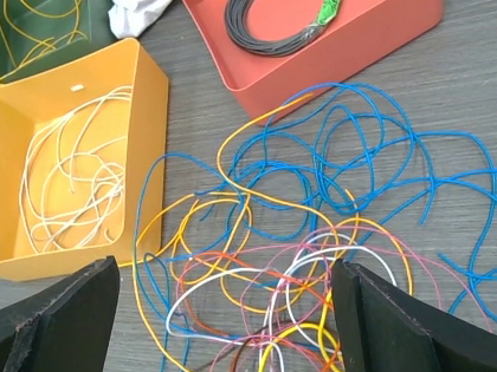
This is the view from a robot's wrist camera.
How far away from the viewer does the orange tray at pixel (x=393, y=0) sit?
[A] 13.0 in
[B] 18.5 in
[A] 13.0 in
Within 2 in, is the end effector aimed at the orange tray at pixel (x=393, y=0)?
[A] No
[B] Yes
[A] No
